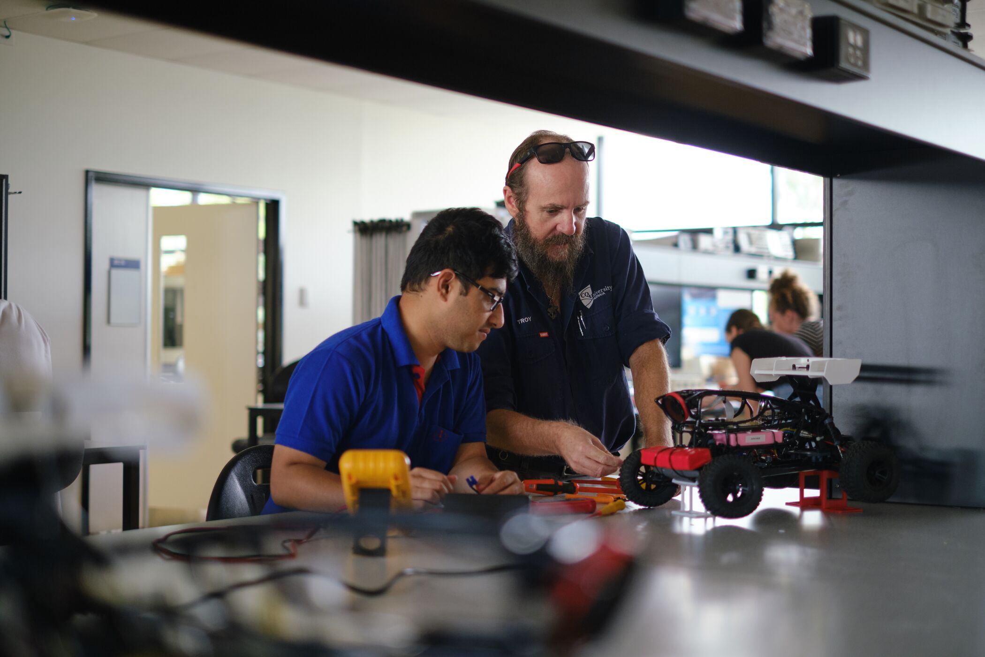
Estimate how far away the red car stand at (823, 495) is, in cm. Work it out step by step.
Edge pixels: (787, 505), (860, 508)
Physical size across the view ≈ 11.8 cm
Size in pixels = √((860 - 787)² + (508 - 505)²) = 73 px
Focal length ≈ 900 px
Distance = focal length × physical size / size in pixels = 900 × 11.8 / 73 = 145.5 cm
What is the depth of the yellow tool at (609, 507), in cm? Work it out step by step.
Edge pixels: (594, 516), (625, 501)
Physical size across the view ≈ 5.3 cm
Size in pixels = √((625 - 594)² + (516 - 501)²) = 34 px
Distance = focal length × physical size / size in pixels = 900 × 5.3 / 34 = 140.3 cm
